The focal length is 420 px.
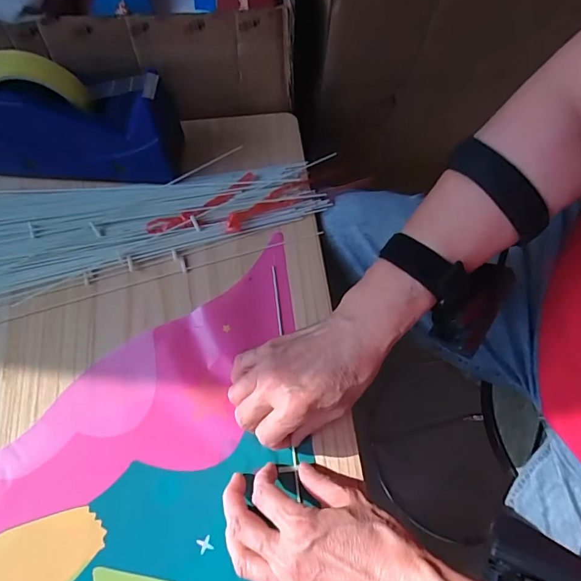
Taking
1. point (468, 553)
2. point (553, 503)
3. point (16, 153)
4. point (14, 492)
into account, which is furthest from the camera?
point (468, 553)

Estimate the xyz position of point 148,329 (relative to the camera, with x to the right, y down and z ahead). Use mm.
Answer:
(-133, 37, 388)

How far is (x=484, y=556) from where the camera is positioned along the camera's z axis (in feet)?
2.47

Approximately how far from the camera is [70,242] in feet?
1.38

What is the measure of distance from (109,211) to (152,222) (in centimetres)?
5.4

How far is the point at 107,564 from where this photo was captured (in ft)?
1.02

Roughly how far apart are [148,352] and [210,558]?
0.18 m

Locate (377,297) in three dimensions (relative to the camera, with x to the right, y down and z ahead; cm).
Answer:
(6.0, 0.5, 30.1)

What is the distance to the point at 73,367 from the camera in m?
0.37

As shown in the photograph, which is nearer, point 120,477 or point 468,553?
point 120,477

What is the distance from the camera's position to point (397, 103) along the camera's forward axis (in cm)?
56.8

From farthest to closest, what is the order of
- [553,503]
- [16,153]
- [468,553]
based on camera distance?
[468,553]
[16,153]
[553,503]

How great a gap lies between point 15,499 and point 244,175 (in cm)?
36.0

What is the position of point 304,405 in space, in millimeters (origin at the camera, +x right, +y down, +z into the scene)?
(9, 80, 292)

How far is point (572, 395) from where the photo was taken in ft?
1.08

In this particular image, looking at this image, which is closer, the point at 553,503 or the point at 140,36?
the point at 553,503

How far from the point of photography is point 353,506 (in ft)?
0.93

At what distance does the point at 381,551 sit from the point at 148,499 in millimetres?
187

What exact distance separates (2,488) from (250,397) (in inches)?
8.59

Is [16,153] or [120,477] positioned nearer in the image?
[120,477]

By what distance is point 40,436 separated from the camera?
1.137 ft

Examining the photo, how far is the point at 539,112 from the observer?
10.53 inches

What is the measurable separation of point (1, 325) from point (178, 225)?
7.44 inches
